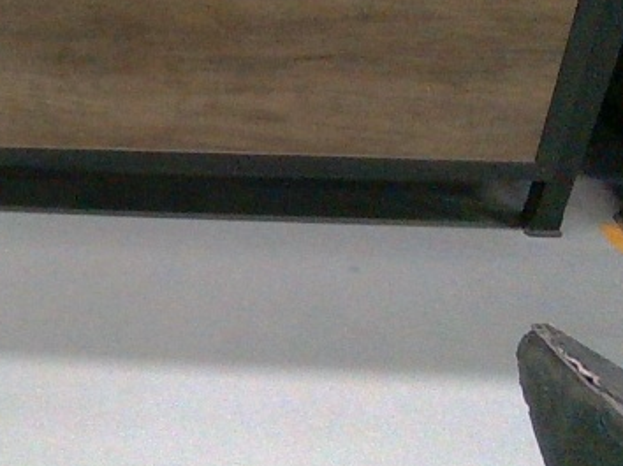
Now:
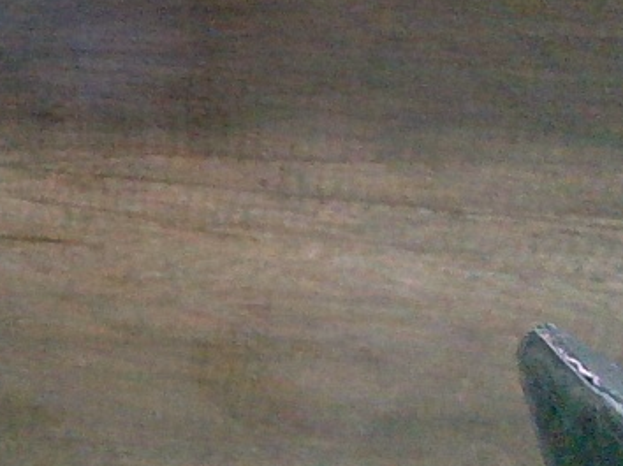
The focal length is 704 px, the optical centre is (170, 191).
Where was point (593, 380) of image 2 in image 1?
on the gripper
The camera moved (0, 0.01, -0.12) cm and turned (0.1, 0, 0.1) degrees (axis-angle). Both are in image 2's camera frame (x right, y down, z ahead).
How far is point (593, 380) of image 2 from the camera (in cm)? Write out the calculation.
Same point in image 1: it moves with the camera, so can't triangulate
Depth ~ 8.5 cm
